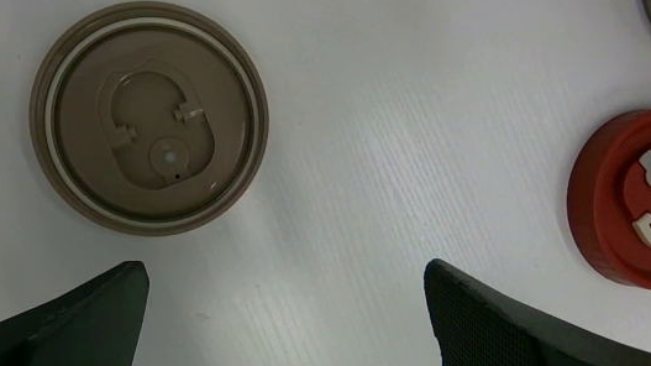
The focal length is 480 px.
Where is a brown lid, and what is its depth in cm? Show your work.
Pixel: (150, 114)
Edges: (31, 118), (267, 118)
Size in pixels = 267 - 31 = 236 px
True size: about 11.8 cm
Distance from the camera = focal length * true size / size in pixels = 480 * 11.8 / 236 = 24.0 cm
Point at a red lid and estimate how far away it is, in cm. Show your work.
Pixel: (619, 176)
Edges: (617, 118), (617, 281)
Size in pixels = 281 - 118 = 163 px
True size: about 10.1 cm
Distance from the camera = focal length * true size / size in pixels = 480 * 10.1 / 163 = 29.7 cm
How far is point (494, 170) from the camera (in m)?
0.291
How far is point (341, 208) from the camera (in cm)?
27.6
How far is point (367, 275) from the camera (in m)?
0.281
